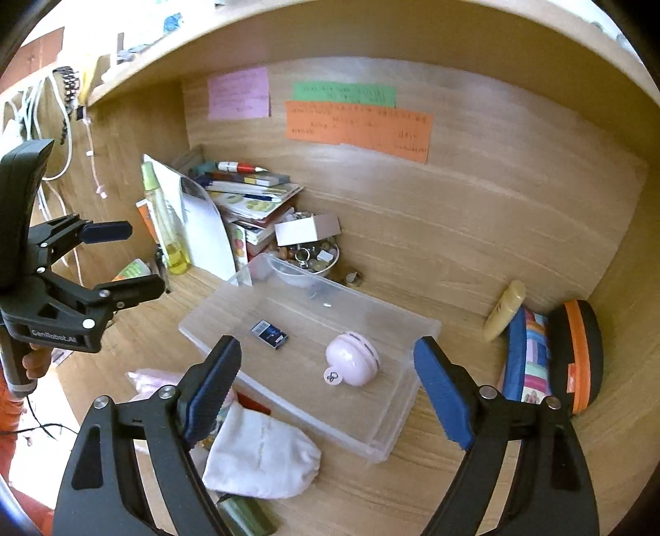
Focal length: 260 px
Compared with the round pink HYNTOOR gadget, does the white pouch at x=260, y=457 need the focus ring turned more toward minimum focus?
yes
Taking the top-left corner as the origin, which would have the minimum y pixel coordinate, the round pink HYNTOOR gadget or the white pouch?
the round pink HYNTOOR gadget
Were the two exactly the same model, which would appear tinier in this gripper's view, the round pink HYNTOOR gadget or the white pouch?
the round pink HYNTOOR gadget
